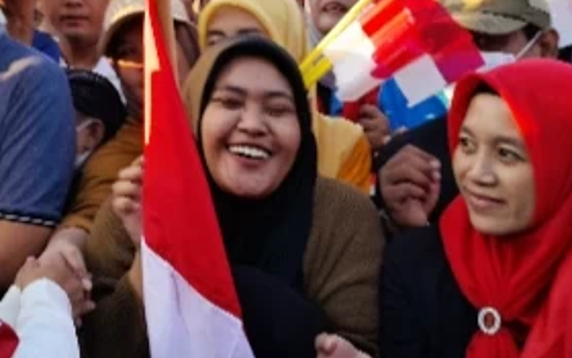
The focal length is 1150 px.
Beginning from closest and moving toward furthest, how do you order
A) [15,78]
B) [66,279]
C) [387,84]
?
1. [66,279]
2. [15,78]
3. [387,84]

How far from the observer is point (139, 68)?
3.80 meters

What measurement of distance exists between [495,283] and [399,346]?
0.25m

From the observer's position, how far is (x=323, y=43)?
11.0 feet

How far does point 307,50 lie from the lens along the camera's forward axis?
3.74 metres

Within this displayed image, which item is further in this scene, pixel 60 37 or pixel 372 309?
pixel 60 37

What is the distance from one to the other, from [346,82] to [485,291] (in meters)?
0.98

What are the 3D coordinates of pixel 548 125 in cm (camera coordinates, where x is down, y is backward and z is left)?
(-11, -253, -56)

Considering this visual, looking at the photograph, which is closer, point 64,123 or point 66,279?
point 66,279

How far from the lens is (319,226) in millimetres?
2731

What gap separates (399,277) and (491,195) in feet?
0.94

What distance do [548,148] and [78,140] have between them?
1.51m

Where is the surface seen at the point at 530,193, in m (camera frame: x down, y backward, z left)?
(0.03, -2.52, -0.52)

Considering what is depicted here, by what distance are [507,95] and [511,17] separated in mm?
1603

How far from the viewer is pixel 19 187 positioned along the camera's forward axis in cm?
290

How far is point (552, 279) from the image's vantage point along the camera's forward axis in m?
2.49

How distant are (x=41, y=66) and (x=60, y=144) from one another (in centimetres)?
21

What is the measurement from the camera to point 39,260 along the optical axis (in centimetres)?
244

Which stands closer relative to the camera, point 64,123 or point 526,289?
point 526,289

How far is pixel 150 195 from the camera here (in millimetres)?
2530

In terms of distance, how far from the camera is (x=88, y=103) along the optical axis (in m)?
3.50

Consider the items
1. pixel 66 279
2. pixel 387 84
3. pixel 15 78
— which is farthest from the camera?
pixel 387 84

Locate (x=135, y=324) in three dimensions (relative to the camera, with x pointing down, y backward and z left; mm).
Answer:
(326, -2570, 337)
